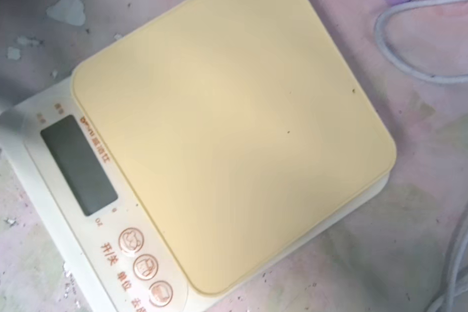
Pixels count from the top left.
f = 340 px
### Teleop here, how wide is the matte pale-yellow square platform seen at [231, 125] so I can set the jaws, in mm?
173 mm

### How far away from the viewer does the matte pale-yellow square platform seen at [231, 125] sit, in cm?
16.9 cm

